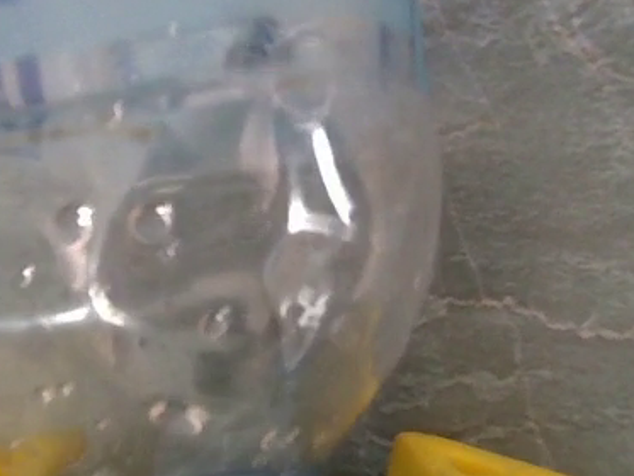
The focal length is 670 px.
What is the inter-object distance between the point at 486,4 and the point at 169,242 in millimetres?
56

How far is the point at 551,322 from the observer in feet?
0.305

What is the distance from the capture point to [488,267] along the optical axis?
0.094 m

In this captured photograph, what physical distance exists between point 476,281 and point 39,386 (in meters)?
0.058

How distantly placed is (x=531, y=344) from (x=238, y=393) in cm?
4.3

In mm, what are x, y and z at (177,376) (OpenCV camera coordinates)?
(-15, 15, 69)

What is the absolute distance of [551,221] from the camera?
0.093m

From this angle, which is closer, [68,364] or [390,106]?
[68,364]

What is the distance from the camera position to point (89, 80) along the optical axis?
90 millimetres

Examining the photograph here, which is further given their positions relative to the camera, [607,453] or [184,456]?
[607,453]

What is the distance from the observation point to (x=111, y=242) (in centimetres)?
7.3

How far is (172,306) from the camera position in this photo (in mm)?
70

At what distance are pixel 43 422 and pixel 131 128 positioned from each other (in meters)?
0.037

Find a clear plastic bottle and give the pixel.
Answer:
[116, 153]

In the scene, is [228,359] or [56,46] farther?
[56,46]

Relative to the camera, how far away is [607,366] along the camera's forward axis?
0.092m

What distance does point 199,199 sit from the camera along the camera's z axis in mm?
75

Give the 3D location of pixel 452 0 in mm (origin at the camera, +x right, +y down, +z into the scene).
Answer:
(19, -33, 95)
